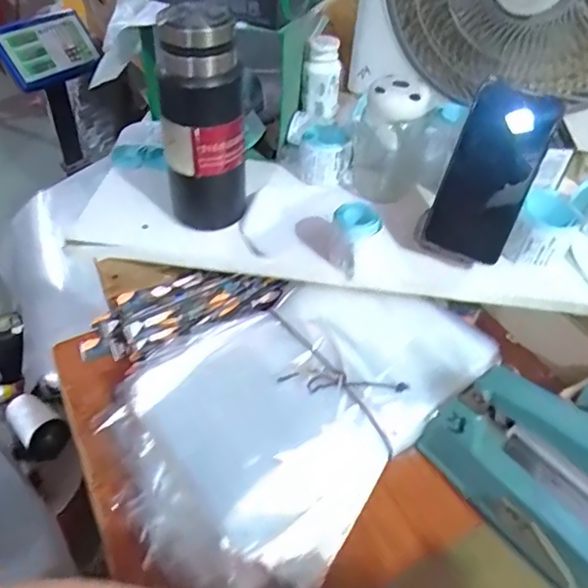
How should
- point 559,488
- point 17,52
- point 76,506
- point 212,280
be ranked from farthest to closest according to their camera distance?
1. point 17,52
2. point 76,506
3. point 212,280
4. point 559,488

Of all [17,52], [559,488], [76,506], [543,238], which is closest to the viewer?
[559,488]

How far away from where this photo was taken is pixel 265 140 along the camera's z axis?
2.269 ft

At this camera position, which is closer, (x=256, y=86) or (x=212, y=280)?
(x=212, y=280)

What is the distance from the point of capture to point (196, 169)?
0.512m

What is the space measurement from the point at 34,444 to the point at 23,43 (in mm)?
953

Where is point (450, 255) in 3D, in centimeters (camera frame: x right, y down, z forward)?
(16.5, -4.1, 57.2)

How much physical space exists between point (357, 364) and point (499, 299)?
16.2 cm

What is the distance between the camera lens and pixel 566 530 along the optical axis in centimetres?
44.6

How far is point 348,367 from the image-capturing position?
1.696 ft

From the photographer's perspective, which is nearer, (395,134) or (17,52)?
(395,134)

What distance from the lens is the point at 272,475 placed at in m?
0.468

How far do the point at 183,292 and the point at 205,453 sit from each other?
193 mm

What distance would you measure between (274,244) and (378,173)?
0.180 meters

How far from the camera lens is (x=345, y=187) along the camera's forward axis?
0.653 metres

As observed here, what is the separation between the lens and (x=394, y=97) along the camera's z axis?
54.3 centimetres

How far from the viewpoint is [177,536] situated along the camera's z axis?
1.547 ft

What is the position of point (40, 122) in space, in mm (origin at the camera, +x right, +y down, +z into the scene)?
(-908, -615, 1872)

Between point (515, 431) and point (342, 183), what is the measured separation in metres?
0.334

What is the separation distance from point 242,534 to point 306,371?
6.08 inches

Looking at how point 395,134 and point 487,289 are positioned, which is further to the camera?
point 395,134

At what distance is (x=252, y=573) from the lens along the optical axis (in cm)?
45.0

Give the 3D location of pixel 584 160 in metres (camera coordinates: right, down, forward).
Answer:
(0.358, -0.165, 0.668)
